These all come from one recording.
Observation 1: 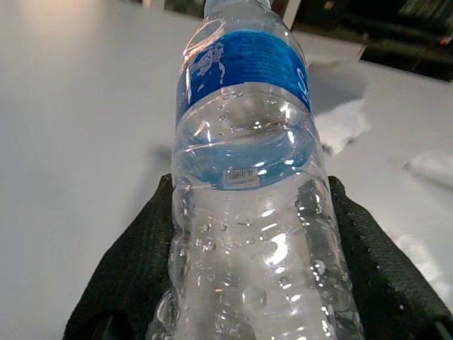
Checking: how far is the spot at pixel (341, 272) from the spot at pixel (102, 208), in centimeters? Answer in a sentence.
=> Between the spot at pixel (341, 272) and the spot at pixel (102, 208), the distance is 14.8 centimeters.
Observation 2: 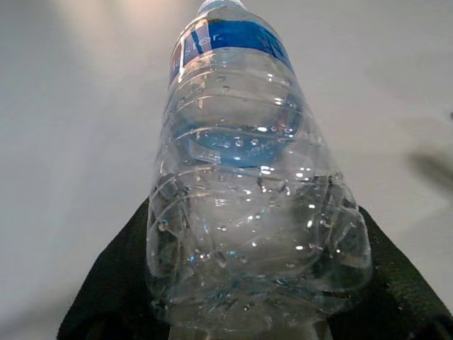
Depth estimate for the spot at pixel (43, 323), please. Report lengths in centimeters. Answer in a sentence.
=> From the lens, the spot at pixel (43, 323) is about 7.8 centimeters away.
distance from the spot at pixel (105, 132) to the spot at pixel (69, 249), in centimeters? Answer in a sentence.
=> Going straight from the spot at pixel (105, 132) to the spot at pixel (69, 249) covers 6.1 centimeters.
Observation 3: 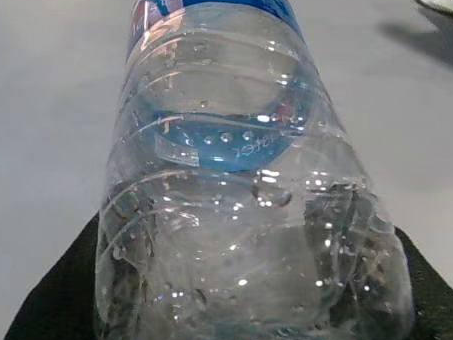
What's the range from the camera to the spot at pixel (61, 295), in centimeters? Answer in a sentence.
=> Seen from the camera, the spot at pixel (61, 295) lies at a depth of 6.4 centimeters.
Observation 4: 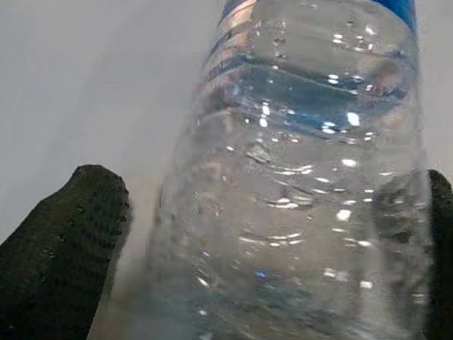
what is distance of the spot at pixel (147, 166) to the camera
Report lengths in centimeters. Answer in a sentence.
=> Looking through the camera, the spot at pixel (147, 166) is about 11.7 centimeters away.
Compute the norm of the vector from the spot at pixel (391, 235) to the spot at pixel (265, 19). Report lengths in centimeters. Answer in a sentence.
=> The direct distance between the spot at pixel (391, 235) and the spot at pixel (265, 19) works out to 5.7 centimeters.
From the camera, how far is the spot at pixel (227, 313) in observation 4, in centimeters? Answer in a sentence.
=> The distance between the camera and the spot at pixel (227, 313) in observation 4 comes out to 7.6 centimeters.
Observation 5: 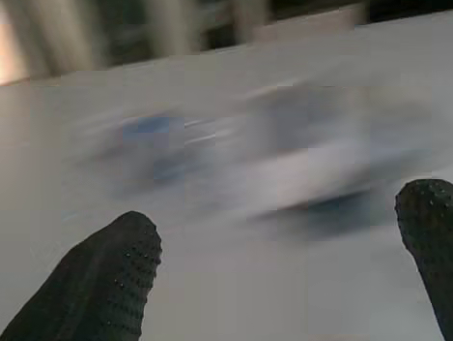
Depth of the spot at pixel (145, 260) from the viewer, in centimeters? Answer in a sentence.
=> The estimated depth of the spot at pixel (145, 260) from the camera is 9.4 centimeters.
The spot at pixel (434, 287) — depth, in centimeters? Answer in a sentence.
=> In this image, the depth of the spot at pixel (434, 287) is roughly 8.2 centimeters.
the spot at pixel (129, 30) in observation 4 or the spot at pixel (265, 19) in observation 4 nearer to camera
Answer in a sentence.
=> Depth-wise, of the spot at pixel (129, 30) in observation 4 and the spot at pixel (265, 19) in observation 4, the nearer is the spot at pixel (265, 19) in observation 4.
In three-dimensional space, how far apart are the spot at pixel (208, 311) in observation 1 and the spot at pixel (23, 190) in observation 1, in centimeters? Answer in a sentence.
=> Measured point to point, the spot at pixel (208, 311) in observation 1 and the spot at pixel (23, 190) in observation 1 are 15.7 centimeters apart.
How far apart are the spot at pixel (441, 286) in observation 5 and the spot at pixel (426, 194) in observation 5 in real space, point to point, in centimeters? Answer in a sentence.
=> Measured in 3D, the distance from the spot at pixel (441, 286) in observation 5 to the spot at pixel (426, 194) in observation 5 is 2.0 centimeters.
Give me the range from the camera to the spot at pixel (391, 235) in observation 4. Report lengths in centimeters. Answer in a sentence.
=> In camera coordinates, the spot at pixel (391, 235) in observation 4 has a depth of 7.1 centimeters.
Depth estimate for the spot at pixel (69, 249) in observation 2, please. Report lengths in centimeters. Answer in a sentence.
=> The spot at pixel (69, 249) in observation 2 appears at a camera distance of 9.3 centimeters.
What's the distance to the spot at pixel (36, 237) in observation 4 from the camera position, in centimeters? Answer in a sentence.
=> From the lens, the spot at pixel (36, 237) in observation 4 is about 6.8 centimeters away.
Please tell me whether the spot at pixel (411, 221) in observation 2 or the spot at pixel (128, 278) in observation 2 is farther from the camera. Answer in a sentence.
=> Of the spot at pixel (411, 221) in observation 2 and the spot at pixel (128, 278) in observation 2, the camera is farther from the spot at pixel (411, 221) in observation 2.
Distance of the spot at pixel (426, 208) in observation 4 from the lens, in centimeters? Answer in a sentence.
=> Along the camera's viewing axis, the spot at pixel (426, 208) in observation 4 is 7.6 centimeters out.
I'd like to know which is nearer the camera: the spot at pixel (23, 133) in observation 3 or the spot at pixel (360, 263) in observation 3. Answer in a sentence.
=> Between the spot at pixel (23, 133) in observation 3 and the spot at pixel (360, 263) in observation 3, the one closer to the camera is the spot at pixel (360, 263) in observation 3.
